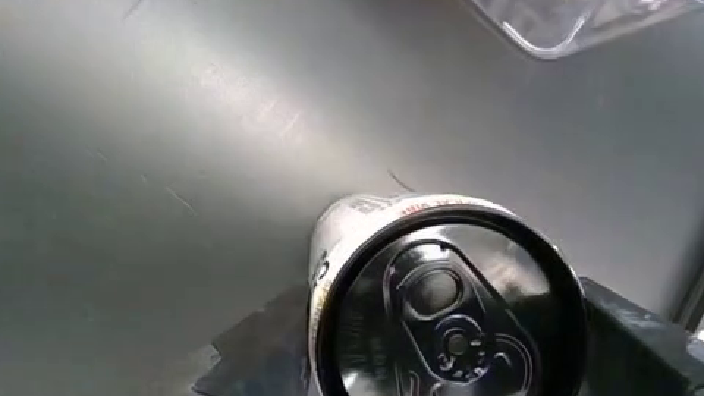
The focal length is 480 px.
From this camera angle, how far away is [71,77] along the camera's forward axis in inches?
8.75

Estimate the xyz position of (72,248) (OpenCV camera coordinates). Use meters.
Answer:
(-0.125, 0.023, 0.220)

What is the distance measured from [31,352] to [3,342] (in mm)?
12

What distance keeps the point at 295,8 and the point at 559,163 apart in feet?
0.540

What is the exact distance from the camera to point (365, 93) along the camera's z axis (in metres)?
0.246

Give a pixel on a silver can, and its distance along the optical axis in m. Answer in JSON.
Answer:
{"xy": [448, 342], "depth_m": 0.092}

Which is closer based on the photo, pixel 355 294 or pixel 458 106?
pixel 355 294

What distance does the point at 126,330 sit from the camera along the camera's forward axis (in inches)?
8.74

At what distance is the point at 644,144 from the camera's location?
0.906 ft

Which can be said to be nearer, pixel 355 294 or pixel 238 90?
pixel 355 294

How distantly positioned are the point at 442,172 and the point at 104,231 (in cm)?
16.5

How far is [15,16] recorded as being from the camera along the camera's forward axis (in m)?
0.220

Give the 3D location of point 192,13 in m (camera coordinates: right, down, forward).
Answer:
(-0.074, -0.086, 0.233)

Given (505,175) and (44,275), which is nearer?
(44,275)

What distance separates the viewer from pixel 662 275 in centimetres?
27.6

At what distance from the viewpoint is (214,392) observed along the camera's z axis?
6.0cm

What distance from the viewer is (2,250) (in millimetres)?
215

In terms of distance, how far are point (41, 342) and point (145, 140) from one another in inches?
3.97
